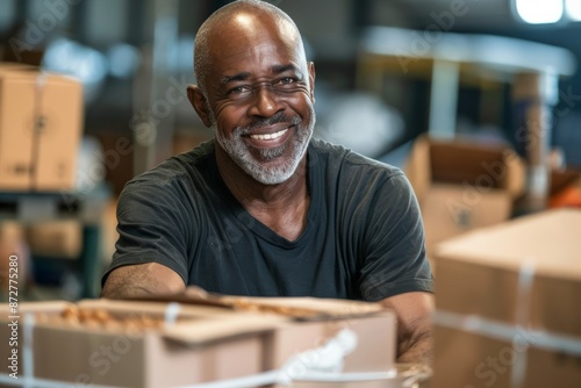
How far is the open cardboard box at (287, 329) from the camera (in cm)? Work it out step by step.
Edge pixels: (150, 298), (395, 318)
True size ≈ 33.8 cm
Size in pixels = √((395 − 150)² + (318 − 298)²) = 246 px
Focal length ≈ 1000 px
Distance from the camera = focal length × true size / size in pixels = 1000 × 33.8 / 246 = 137.4 cm
